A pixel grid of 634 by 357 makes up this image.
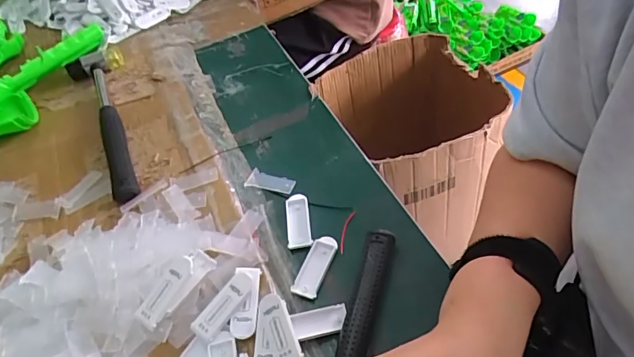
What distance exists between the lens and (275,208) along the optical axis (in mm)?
431

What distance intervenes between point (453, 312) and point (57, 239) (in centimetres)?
35.1

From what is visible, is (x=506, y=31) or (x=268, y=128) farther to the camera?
(x=506, y=31)

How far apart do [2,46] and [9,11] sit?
0.09 m

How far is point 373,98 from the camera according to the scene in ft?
3.38

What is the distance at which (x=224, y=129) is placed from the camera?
0.51 metres

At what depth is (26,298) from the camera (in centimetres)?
36.9

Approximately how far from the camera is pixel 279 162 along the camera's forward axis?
469 mm

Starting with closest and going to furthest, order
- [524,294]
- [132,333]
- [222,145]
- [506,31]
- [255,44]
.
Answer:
[524,294], [132,333], [222,145], [255,44], [506,31]

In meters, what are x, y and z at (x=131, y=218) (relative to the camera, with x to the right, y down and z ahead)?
(-0.170, 0.037, 0.428)

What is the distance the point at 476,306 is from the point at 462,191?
666 millimetres

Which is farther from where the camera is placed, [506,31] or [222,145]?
[506,31]

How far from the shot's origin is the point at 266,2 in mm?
795

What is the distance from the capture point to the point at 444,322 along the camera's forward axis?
0.26 m

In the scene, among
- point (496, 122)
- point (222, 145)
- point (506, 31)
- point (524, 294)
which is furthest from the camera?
point (506, 31)

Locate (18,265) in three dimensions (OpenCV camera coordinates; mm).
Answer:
(-269, 79, 426)

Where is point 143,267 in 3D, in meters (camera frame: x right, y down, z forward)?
(-0.139, 0.072, 0.373)

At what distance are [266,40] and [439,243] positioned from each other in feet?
1.97

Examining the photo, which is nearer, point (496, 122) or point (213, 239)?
point (213, 239)

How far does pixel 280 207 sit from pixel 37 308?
0.21 meters

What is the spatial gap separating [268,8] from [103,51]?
323 mm

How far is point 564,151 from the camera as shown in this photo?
31.2 cm

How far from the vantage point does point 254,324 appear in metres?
0.35
